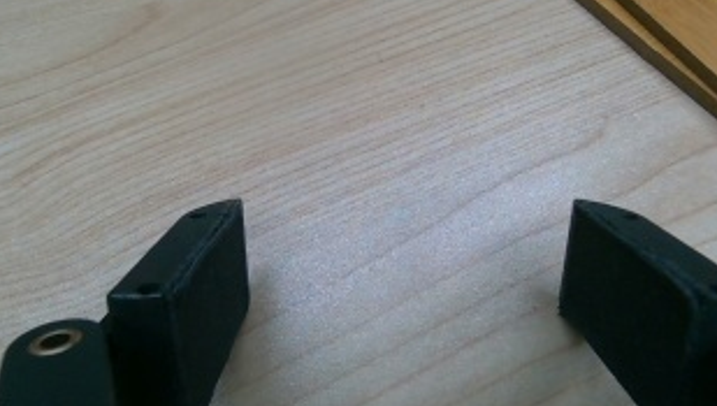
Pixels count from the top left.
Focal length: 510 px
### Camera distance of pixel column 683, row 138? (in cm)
Roughly 12.7 cm.

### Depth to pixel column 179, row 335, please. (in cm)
Its depth is about 6.3 cm.

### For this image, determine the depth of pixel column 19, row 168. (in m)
Around 0.123 m.

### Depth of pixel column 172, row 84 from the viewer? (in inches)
It's roughly 5.4 in from the lens.

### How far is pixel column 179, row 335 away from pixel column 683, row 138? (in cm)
That's roughly 12.7 cm.

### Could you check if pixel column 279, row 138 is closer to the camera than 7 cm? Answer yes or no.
no

